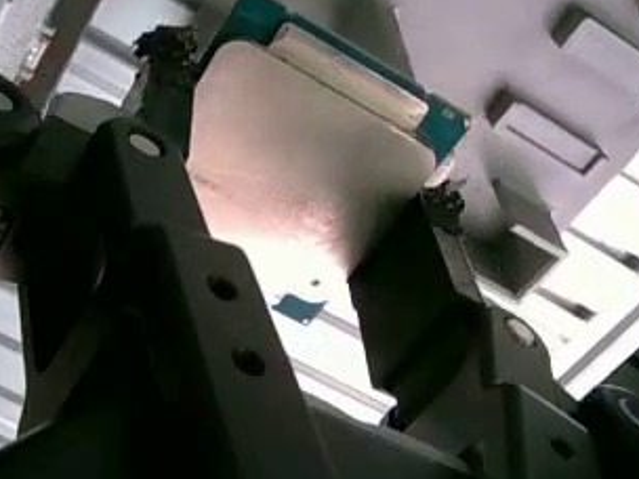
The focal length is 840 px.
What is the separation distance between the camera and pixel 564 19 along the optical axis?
1.264ft

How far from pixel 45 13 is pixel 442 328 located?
0.841 ft

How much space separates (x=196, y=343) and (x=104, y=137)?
0.041 meters

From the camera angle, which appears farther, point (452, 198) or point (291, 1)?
point (291, 1)

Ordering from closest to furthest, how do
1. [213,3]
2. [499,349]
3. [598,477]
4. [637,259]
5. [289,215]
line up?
[598,477] → [499,349] → [289,215] → [213,3] → [637,259]

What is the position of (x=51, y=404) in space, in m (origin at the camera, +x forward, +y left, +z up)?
(0.094, 0.031, -0.019)

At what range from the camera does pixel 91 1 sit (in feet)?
1.179

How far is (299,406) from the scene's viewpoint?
0.253 ft

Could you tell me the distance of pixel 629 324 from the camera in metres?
0.491

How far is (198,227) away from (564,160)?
34.4 cm

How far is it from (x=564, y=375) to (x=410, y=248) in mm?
393

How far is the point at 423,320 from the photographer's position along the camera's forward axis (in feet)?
0.435

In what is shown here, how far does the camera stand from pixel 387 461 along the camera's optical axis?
0.087 metres

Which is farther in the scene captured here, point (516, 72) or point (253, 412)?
point (516, 72)

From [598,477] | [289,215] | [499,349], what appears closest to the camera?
[598,477]

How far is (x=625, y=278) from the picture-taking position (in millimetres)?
475

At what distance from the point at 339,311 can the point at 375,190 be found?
13.34 inches

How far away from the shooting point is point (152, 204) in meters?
0.096

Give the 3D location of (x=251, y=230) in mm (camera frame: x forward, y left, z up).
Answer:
(147, 12, 2)

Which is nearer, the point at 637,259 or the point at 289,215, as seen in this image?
the point at 289,215

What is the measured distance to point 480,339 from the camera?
120 millimetres

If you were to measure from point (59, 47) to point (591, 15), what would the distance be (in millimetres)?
238

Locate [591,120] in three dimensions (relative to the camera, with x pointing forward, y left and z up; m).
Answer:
(0.413, -0.129, 0.057)
